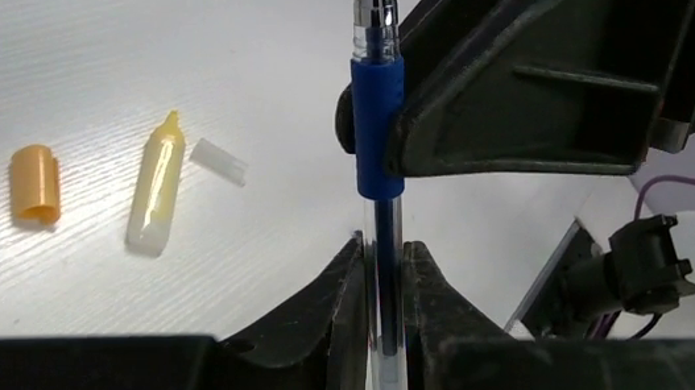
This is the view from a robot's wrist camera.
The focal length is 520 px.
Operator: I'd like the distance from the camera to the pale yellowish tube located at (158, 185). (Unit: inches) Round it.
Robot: Approximately 13 in.
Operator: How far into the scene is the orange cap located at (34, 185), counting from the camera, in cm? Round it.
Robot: Around 28 cm.
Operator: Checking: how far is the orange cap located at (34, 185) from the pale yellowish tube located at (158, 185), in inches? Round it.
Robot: It comes to 3 in.
